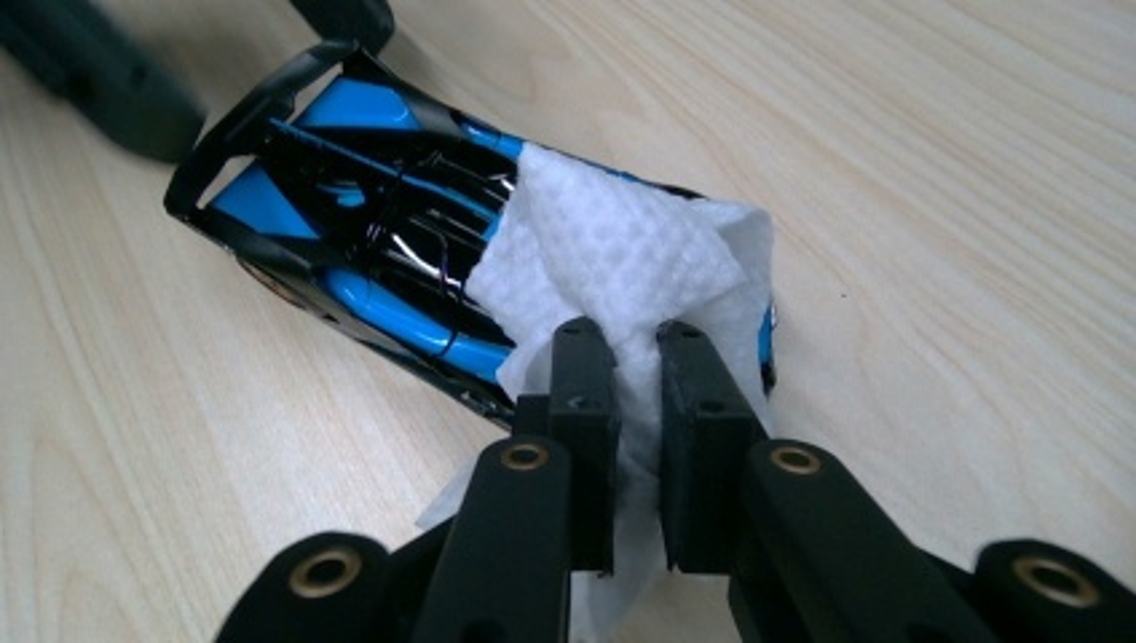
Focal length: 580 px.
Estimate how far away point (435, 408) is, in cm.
14.4
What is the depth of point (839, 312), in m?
0.145
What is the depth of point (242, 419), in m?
0.147
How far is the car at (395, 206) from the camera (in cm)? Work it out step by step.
True size ≈ 6.4 cm
Edge pixels: (327, 323), (453, 108)
Size in pixels = √((453 - 327)² + (323 - 108)²) = 249 px
Depth = focal length × true size / size in pixels = 580 × 6.4 / 249 = 14.9 cm
